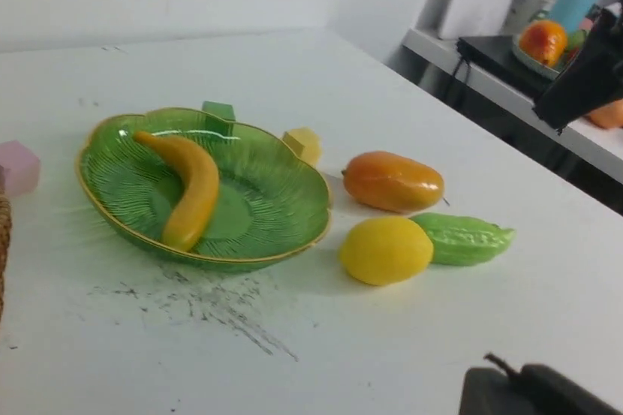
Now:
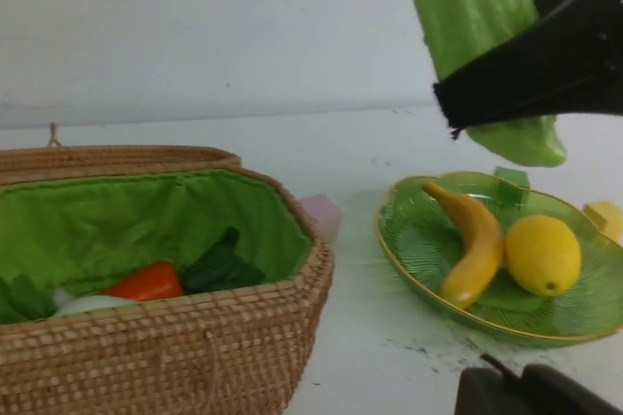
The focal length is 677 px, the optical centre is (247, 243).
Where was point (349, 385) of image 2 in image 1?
[55, 342]
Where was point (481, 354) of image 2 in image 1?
[193, 287]
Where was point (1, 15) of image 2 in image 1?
out of view
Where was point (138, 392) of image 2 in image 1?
out of view
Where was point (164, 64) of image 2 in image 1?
out of view
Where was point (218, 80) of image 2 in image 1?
out of view
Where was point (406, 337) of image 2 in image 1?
[117, 282]
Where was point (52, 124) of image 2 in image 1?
out of view
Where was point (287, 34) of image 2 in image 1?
out of view
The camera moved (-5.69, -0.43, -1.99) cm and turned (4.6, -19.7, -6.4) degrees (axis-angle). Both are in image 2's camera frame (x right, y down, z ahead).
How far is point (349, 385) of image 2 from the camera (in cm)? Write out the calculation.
In image 1: (55, 342)
Lens distortion: small
Without the rotation = (55, 342) rotated by (-4.6, 19.7, 6.4) degrees = (279, 385)
Shift in x = 279 - 349 = -70 px
Pixels from centre = 279 - 247 = 32 px
Depth = (focal length · move right - pixels from centre · move ahead) / shift = (677 · (-5.69) - 32 · (-1.99)) / (-70) = (-3852.13 - (-63.68)) / (-70) = -3788.45 / (-70) = 54.1 cm
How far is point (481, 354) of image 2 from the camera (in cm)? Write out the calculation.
In image 1: (193, 287)
Lens distortion: small
Without the rotation = (193, 287) rotated by (-4.6, 19.7, 6.4) degrees = (422, 352)
Shift in x = 422 - 481 = -59 px
Pixels from centre = 422 - 247 = 175 px
Depth = (focal length · move right - pixels from centre · move ahead) / shift = (677 · (-5.69) - 175 · (-1.99)) / (-59) = (-3852.13 - (-348.25)) / (-59) = -3503.88 / (-59) = 59.4 cm
